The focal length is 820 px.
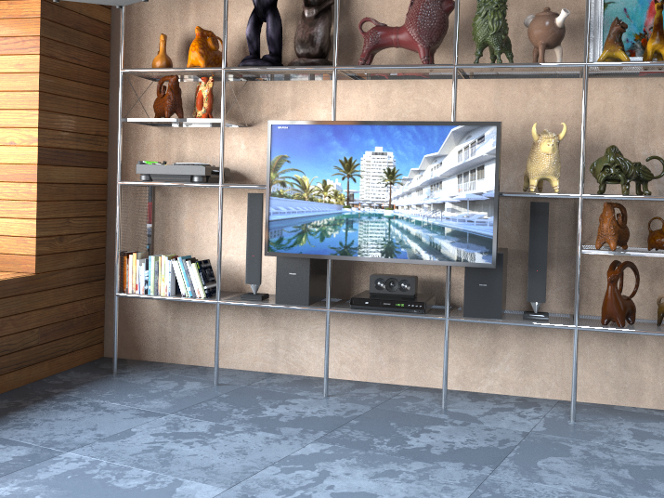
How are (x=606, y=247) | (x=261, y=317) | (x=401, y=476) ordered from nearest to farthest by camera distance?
1. (x=401, y=476)
2. (x=606, y=247)
3. (x=261, y=317)

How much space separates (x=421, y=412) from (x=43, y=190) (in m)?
2.11

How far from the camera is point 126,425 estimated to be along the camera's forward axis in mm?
3382

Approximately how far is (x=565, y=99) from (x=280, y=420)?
6.58 ft

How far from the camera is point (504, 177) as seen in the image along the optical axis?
4035mm

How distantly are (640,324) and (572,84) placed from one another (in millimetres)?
1181

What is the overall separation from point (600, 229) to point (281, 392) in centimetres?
166

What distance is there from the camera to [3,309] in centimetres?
379

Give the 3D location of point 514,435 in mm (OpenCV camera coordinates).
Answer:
(750, 762, 3431)

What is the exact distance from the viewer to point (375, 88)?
13.7 feet

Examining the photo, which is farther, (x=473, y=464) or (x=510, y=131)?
(x=510, y=131)

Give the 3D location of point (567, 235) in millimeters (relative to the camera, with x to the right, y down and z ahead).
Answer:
(1133, -66, 3974)

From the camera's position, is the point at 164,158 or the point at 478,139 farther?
the point at 164,158

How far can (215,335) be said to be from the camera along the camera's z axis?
13.4 feet

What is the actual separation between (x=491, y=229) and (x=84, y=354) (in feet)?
7.61

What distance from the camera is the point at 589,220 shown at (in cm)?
394

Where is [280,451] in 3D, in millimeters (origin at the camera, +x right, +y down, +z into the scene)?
(-192, 757, 3131)

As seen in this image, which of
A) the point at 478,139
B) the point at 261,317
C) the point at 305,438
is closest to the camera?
the point at 305,438

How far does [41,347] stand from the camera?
409 centimetres

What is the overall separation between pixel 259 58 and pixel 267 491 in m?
2.17

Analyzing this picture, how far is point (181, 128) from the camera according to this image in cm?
447

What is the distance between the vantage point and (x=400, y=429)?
3.46m

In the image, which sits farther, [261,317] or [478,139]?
[261,317]
